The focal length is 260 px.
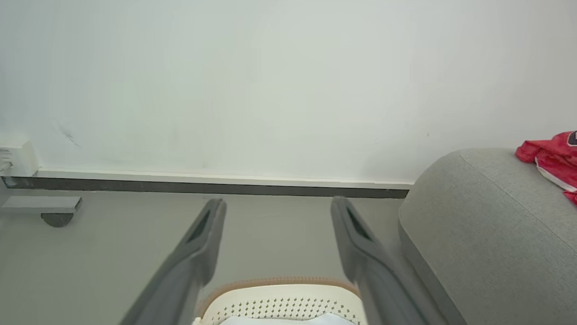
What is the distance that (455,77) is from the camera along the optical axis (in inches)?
29.80

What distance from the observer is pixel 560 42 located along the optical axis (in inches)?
29.40

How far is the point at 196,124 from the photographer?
693mm

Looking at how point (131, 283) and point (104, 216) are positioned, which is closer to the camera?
point (131, 283)

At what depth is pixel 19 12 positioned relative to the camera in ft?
1.627

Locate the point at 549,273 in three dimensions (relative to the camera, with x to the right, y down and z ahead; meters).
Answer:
(0.384, 0.161, 0.375)

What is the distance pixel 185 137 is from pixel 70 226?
371mm

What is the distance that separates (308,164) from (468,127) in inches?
20.44

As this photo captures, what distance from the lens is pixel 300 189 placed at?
2.861ft

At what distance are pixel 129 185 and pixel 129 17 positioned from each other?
444mm

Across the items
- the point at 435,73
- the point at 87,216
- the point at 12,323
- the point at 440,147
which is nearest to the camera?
the point at 12,323

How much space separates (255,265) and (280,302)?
0.182m

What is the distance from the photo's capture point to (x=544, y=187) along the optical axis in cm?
47.0

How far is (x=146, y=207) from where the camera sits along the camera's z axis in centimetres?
71.5

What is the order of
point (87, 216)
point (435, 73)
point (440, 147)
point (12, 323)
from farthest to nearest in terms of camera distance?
point (440, 147) > point (435, 73) > point (87, 216) > point (12, 323)

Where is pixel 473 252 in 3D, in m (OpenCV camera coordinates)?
(0.343, 0.167, 0.485)

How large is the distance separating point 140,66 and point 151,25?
0.095 m

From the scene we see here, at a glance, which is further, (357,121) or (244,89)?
(357,121)

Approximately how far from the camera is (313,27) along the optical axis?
2.060 ft

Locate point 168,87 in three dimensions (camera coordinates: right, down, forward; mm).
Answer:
(-291, -181, 633)

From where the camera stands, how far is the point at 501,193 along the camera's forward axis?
482 mm

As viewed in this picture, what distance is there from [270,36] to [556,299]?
693 mm

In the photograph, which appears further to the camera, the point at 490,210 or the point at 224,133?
the point at 224,133
